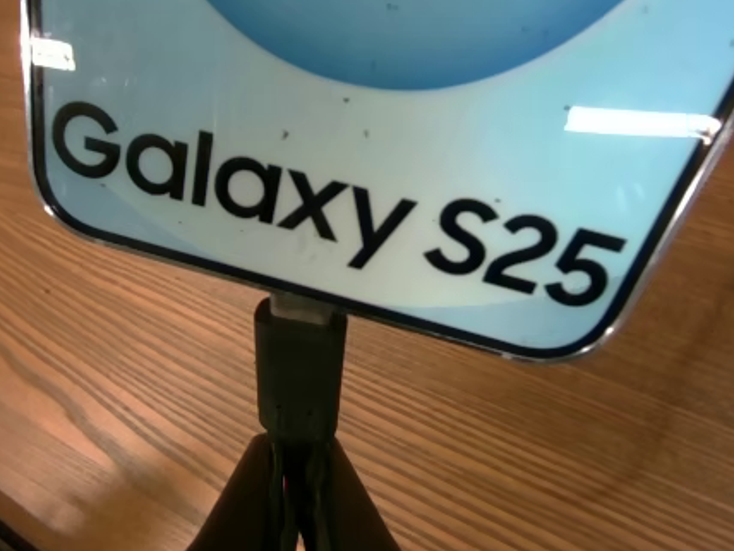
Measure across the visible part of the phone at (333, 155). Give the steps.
True size ≈ 7.2 cm
Edge pixels: (31, 155), (717, 155)
Size in pixels = 717 - 31 = 686 px
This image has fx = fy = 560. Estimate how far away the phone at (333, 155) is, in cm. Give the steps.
Depth = focal length · true size / size in pixels = 560 · 7.2 / 686 = 5.9 cm
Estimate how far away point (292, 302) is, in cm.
8.1
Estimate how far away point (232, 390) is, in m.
0.380
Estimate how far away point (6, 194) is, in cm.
49.9
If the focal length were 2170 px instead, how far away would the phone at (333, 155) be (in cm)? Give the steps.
Depth = focal length · true size / size in pixels = 2170 · 7.2 / 686 = 22.8 cm
